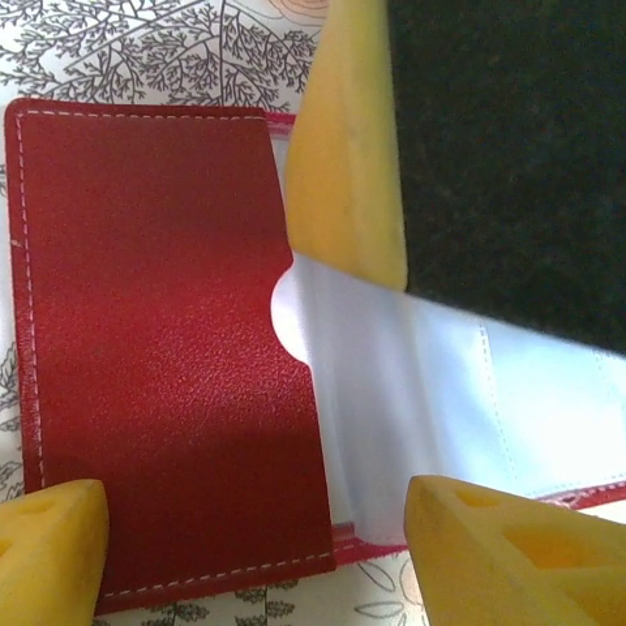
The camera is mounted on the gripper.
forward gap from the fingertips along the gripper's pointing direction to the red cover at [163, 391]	1.6 centimeters
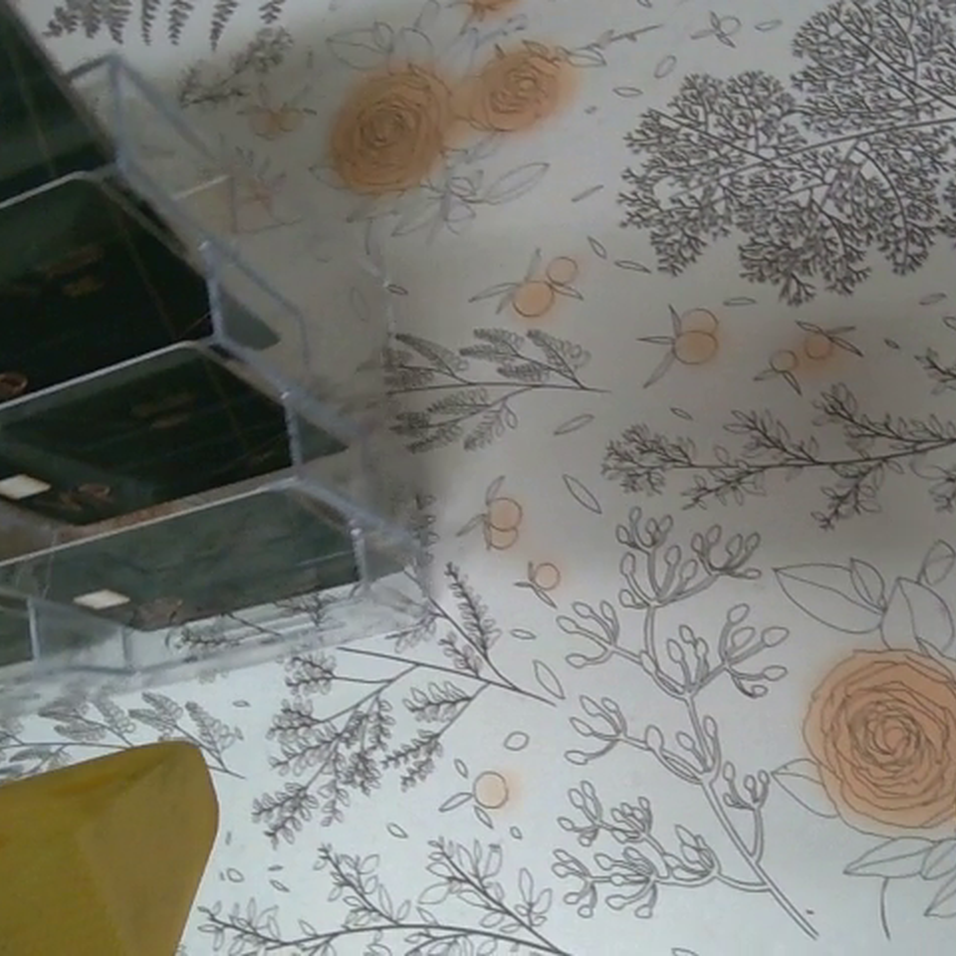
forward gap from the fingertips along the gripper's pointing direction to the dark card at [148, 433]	9.1 centimeters
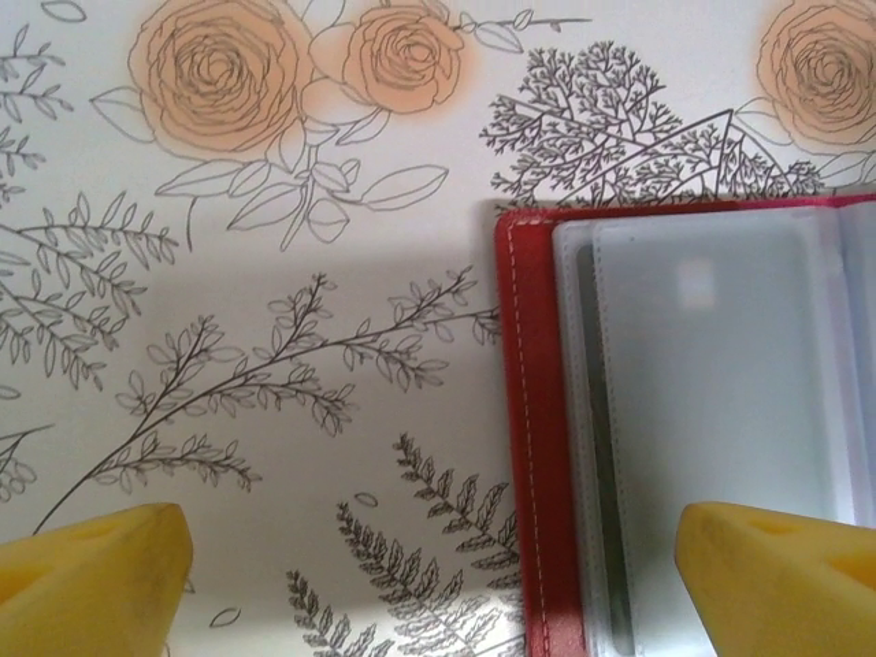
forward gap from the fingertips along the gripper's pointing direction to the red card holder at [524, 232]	4.5 centimeters
